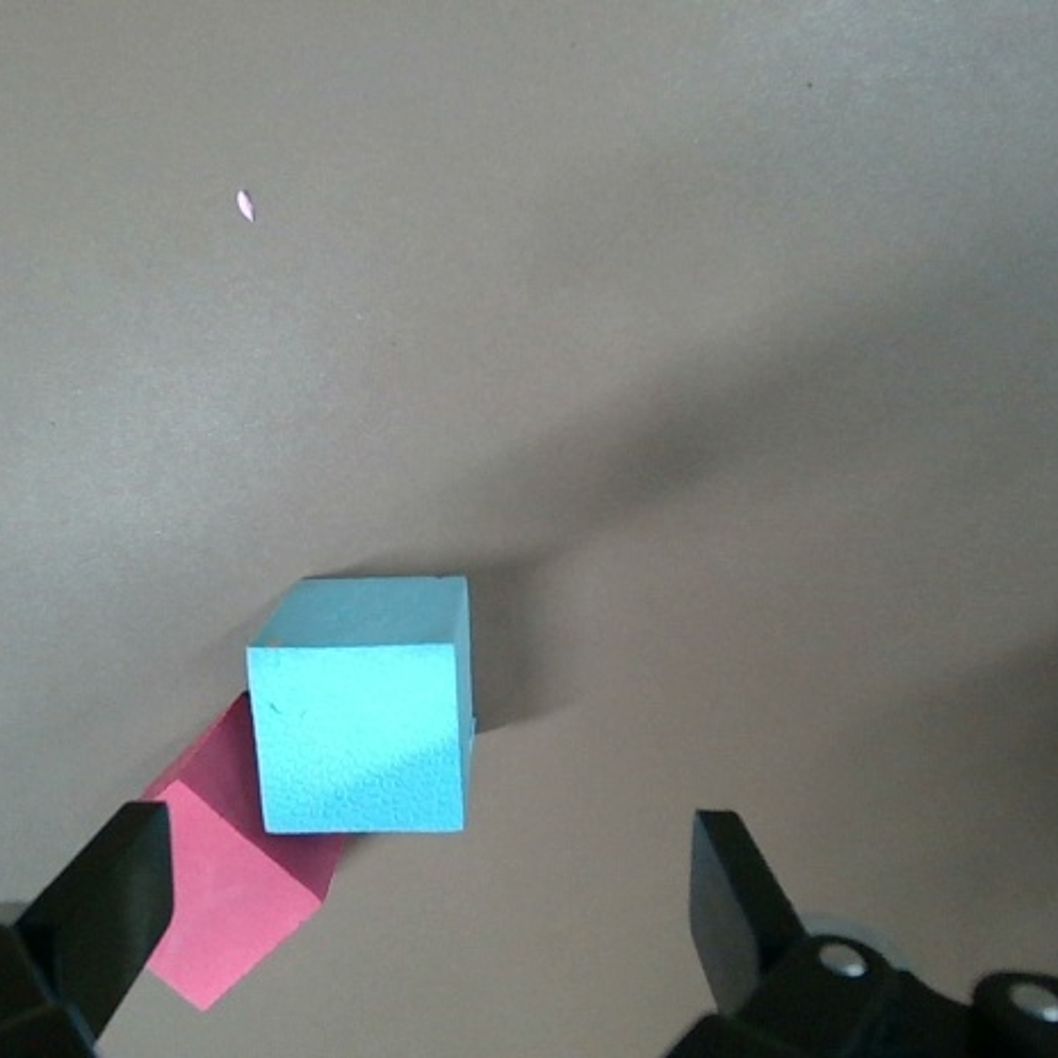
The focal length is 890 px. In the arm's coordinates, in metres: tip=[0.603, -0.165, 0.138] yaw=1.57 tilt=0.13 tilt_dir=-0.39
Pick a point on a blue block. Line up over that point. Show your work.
Blue block: at (356, 660)
Going straight down, the gripper lands at: (472, 650)
Offset right in the picture ~ -0.030 m
Offset up in the picture ~ 0.006 m
Picture right, in the arm's axes = (cos(yaw), sin(yaw)) = (cos(1.57), sin(1.57)) = (0.001, 1.000)
Picture up, in the arm's axes = (-sin(yaw), cos(yaw)) = (-1.000, 0.001)
Move = offset right * picture right + offset up * picture up = -0.030 * (0.001, 1.000) + 0.006 * (-1.000, 0.001) = (-0.006, -0.030) m
Target = tip + move = (0.603, -0.165) + (-0.006, -0.030) = (0.597, -0.195) m
Distance to move = sqrt((-0.006)**2 + (-0.030)**2) = 0.031 m
Lined up before the move (within 0.02 m)? 0.031 >= 0.02, so no
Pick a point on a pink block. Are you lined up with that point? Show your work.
Pink block: at (249, 885)
Going straight down, the gripper lands at: (472, 650)
Offset right in the picture ~ -0.068 m
Offset up in the picture ~ -0.069 m
Picture right, in the arm's axes = (cos(yaw), sin(yaw)) = (cos(1.57), sin(1.57)) = (0.001, 1.000)
Picture up, in the arm's axes = (-sin(yaw), cos(yaw)) = (-1.000, 0.001)
Move = offset right * picture right + offset up * picture up = -0.068 * (0.001, 1.000) + (-0.069) * (-1.000, 0.001) = (0.069, -0.068) m
Target = tip + move = (0.603, -0.165) + (0.069, -0.068) = (0.672, -0.233) m
Distance to move = sqrt(0.069**2 + (-0.068)**2) = 0.097 m
Lined up (within 0.02 m)? 0.097 >= 0.02, so no
